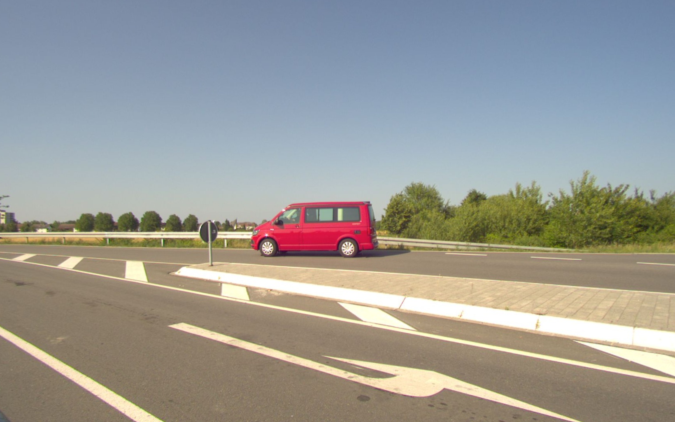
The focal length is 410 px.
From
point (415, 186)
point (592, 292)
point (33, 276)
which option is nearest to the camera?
point (592, 292)

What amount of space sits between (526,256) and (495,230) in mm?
21074

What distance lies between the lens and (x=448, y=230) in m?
31.4

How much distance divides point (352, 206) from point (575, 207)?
2323 centimetres

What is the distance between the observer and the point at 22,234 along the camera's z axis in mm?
26131

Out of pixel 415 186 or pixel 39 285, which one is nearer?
pixel 39 285

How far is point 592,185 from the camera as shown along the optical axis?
29589 millimetres

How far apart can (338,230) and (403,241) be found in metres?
4.41

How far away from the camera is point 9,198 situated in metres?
36.4

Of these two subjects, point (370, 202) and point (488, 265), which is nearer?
point (488, 265)

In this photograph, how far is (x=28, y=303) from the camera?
24.1 ft

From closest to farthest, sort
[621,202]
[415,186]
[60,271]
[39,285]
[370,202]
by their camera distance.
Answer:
1. [39,285]
2. [60,271]
3. [370,202]
4. [621,202]
5. [415,186]

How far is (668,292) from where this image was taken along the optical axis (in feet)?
27.1

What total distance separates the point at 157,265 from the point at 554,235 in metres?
27.9

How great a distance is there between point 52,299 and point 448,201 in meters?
65.6

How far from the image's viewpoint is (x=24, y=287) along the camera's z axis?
894cm

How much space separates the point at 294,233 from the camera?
14805 millimetres

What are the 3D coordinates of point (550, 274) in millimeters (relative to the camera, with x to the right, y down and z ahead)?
(5332, 1544, 10568)

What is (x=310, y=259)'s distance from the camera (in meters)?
14.2

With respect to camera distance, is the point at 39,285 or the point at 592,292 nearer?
the point at 592,292

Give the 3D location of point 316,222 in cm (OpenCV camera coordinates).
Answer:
(-79, 43, 1503)

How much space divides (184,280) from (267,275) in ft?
6.92

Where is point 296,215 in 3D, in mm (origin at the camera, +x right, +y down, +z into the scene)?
(-1496, 171, 14970)
